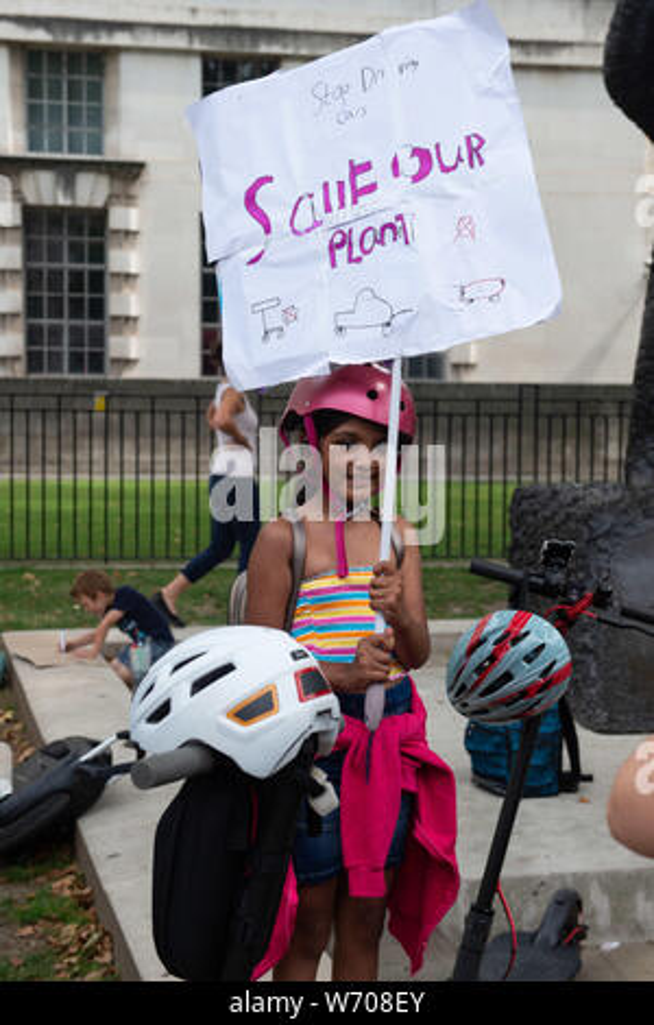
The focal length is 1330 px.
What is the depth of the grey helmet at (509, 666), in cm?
259.8
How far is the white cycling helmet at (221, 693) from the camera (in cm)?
230.3
